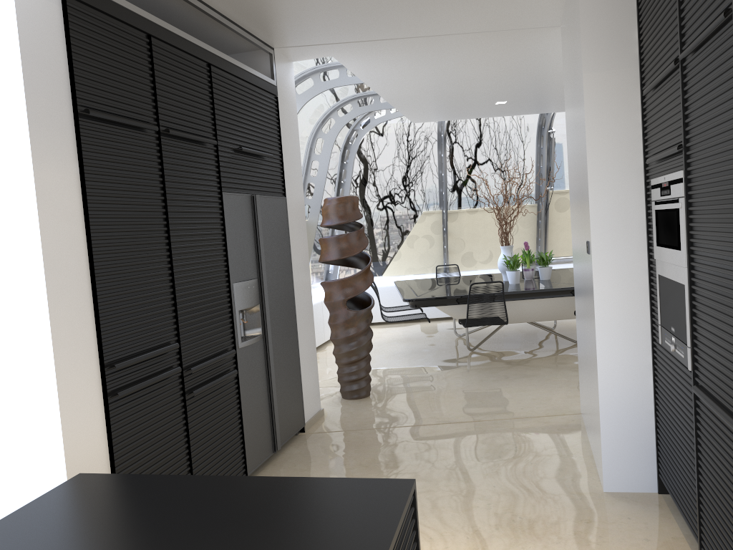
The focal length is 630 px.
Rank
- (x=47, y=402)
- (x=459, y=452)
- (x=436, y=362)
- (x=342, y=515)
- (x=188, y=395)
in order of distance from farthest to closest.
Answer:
(x=436, y=362) → (x=459, y=452) → (x=188, y=395) → (x=47, y=402) → (x=342, y=515)

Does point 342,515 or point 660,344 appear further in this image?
point 660,344

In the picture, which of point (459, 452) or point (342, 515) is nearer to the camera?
point (342, 515)

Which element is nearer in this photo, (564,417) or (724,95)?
(724,95)

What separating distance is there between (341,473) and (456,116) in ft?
18.2

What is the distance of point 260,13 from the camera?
3960 millimetres

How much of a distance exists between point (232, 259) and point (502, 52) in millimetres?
2992

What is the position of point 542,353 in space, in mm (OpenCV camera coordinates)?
(1970, 875, 7086)

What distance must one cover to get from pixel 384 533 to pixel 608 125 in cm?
264

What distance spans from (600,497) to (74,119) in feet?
10.3

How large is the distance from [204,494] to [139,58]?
224 cm

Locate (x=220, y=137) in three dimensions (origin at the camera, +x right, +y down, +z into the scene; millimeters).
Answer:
(-877, -830, 3822)

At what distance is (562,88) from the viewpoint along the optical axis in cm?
696

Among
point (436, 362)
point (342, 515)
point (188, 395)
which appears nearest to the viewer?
point (342, 515)

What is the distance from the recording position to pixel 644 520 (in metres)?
3.10

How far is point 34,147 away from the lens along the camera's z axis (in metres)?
2.37

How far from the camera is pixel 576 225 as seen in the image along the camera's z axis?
4272 mm

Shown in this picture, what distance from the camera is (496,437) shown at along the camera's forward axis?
4452mm

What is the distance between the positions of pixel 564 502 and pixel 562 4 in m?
3.12

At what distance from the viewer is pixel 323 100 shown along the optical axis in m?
7.78

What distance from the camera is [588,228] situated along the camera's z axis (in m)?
3.44

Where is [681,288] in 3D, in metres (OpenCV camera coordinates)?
(1.32, 0.06, 2.65)

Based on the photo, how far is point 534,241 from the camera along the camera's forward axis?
1034cm
